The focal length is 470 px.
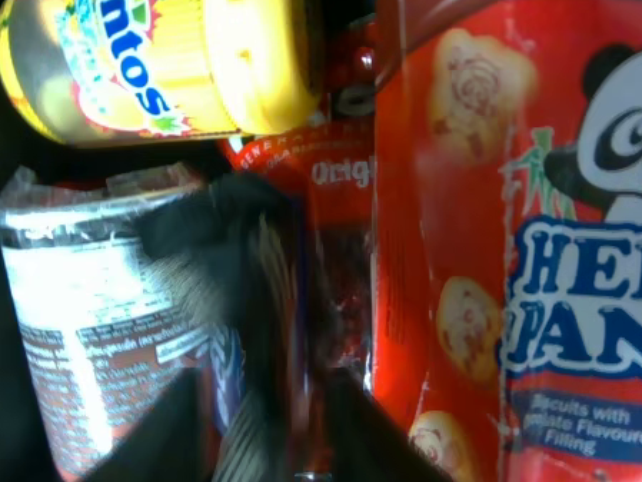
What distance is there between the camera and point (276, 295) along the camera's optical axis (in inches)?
5.14

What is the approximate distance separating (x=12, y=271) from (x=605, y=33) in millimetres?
151

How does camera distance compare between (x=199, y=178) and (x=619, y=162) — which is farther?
(x=199, y=178)

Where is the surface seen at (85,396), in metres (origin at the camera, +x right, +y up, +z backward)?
(-0.071, -0.047, -0.133)

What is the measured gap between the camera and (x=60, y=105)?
0.131 metres

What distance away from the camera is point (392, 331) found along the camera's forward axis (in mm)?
112

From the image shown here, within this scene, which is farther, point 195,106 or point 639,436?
point 195,106

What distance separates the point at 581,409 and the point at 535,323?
1.8 cm

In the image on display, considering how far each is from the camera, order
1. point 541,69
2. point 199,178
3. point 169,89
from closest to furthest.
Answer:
point 541,69 → point 169,89 → point 199,178

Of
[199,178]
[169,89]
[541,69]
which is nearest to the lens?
[541,69]

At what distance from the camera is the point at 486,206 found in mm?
87

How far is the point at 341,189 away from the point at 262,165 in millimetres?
28

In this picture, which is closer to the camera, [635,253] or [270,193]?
[635,253]

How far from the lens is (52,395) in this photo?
13.5cm

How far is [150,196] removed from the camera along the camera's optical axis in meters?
0.128

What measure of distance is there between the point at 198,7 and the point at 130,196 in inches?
2.08

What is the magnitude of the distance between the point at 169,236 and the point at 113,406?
56 mm

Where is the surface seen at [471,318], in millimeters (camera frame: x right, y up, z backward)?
(28, -15, -92)

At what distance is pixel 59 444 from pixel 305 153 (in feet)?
0.399

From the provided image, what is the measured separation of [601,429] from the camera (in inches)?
3.48

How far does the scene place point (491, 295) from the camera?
8.9 centimetres

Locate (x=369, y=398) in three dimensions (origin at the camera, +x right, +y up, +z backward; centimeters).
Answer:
(0.8, -2.8, -8.5)

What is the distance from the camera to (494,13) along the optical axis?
81 mm
